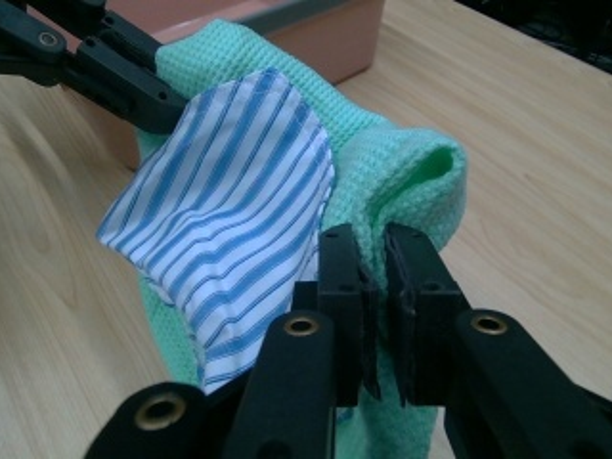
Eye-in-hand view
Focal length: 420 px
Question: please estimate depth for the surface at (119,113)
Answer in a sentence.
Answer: The surface at (119,113) sits about 16.0 cm away.

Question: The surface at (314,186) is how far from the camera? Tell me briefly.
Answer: 13.9 cm.

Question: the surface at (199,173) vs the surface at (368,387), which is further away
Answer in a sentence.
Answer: The surface at (199,173) is the more distant one.

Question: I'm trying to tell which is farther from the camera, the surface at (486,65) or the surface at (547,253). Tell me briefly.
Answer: Farther: the surface at (486,65)

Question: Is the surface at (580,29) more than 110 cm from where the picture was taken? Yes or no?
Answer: yes

